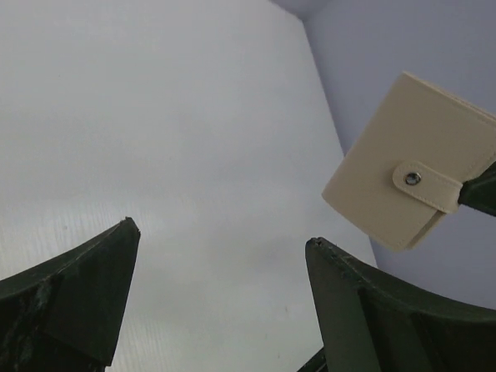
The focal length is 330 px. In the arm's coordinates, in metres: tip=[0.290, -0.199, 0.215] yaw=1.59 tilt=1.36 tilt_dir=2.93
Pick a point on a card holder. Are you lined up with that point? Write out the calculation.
Card holder: at (427, 142)
Going straight down, the gripper lands at: (62, 288)
Offset right in the picture ~ 0.113 m
Offset up in the picture ~ 0.075 m
Picture right, in the arm's axes = (cos(yaw), sin(yaw)) = (cos(1.59), sin(1.59)) = (-0.019, 1.000)
Picture up, in the arm's axes = (-sin(yaw), cos(yaw)) = (-1.000, -0.019)
Move = offset right * picture right + offset up * picture up = 0.113 * (-0.019, 1.000) + 0.075 * (-1.000, -0.019) = (-0.077, 0.112) m
Goal = tip + move = (0.290, -0.199) + (-0.077, 0.112) = (0.213, -0.087) m
Distance to move = sqrt((-0.077)**2 + 0.112**2) = 0.136 m
Lined up (within 0.02 m)? 0.136 >= 0.02, so no
